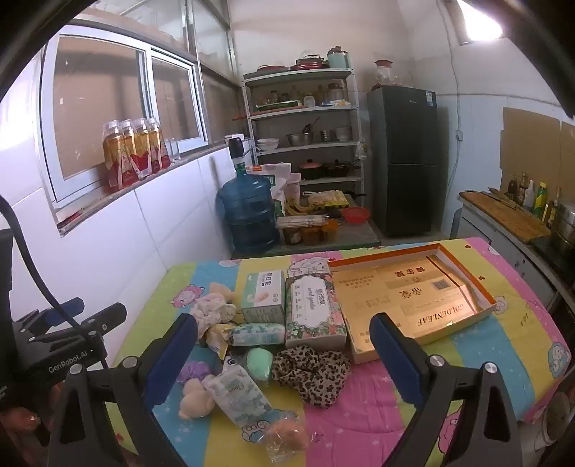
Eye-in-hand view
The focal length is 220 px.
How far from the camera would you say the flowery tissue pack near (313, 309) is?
32.2 cm
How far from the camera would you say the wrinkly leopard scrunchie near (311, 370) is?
27.0 cm
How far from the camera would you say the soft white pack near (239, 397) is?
22.9 cm
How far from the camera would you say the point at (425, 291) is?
36.5 cm
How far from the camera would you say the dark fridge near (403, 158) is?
166.6 cm
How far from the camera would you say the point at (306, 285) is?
37.1 cm
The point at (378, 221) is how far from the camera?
222.5 cm
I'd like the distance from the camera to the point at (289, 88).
182.7 cm
